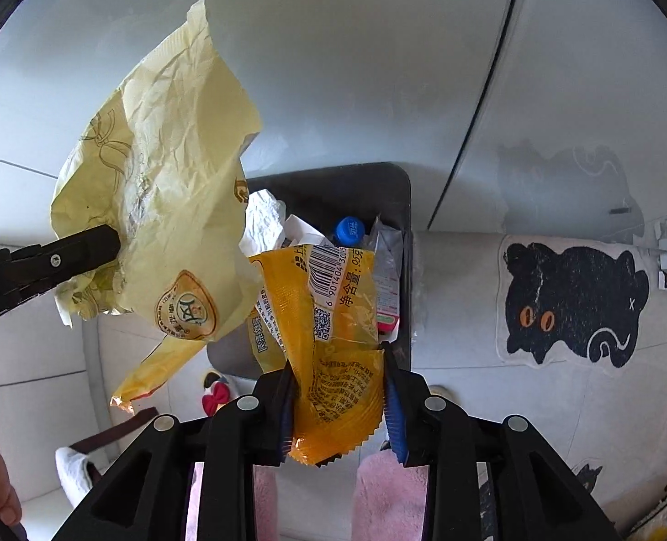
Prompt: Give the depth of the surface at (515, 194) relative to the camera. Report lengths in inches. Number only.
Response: 10.8

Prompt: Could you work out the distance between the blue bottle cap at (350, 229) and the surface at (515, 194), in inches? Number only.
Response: 8.1

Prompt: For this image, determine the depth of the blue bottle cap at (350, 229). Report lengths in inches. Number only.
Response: 12.2

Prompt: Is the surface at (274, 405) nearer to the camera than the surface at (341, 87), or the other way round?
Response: surface at (274, 405)

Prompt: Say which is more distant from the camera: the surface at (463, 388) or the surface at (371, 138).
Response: surface at (463, 388)

